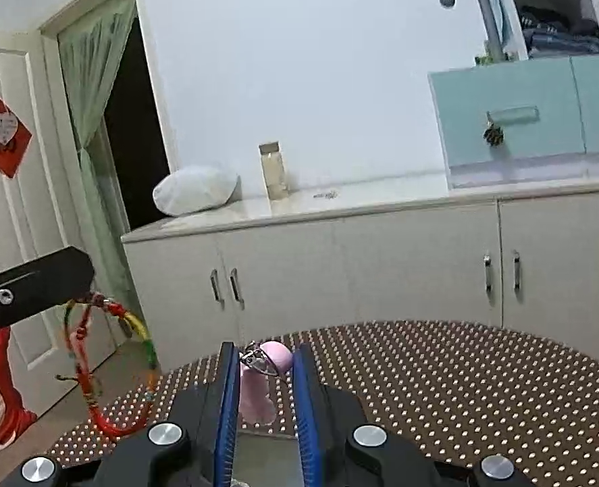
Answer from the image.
- depth of the spot at [592, 199]: 76.6 centimetres
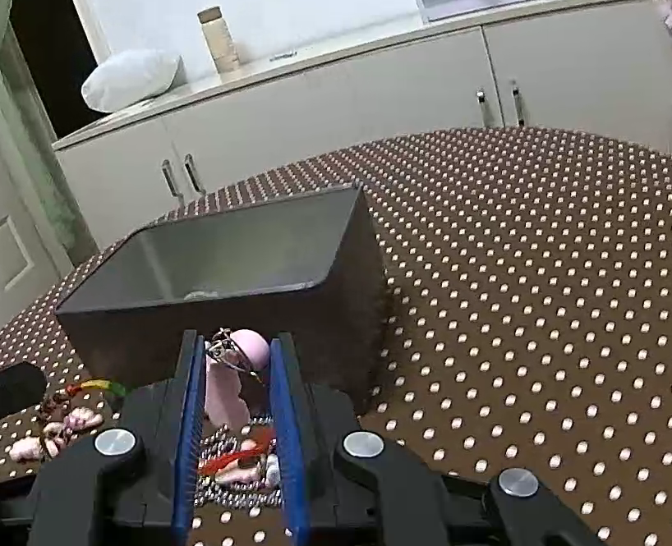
- depth of the spot at [159, 69]: 140.4 centimetres
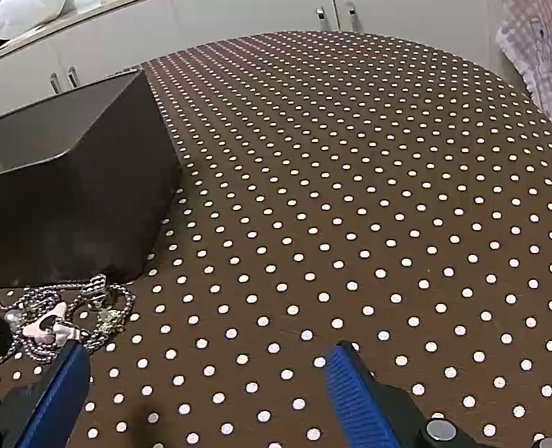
- depth of the spot at [464, 32]: 84.0 centimetres
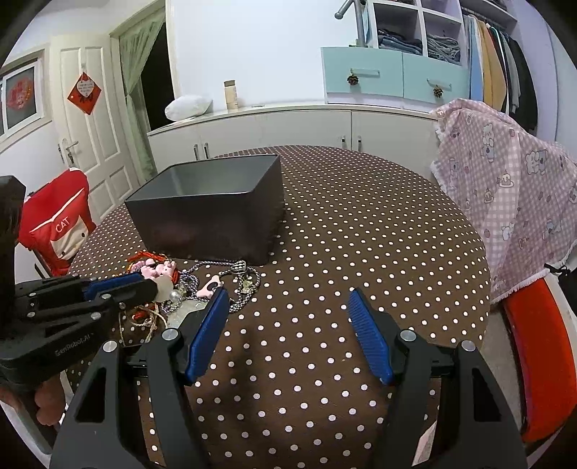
- depth of the spot at [371, 170]: 34.0 centimetres
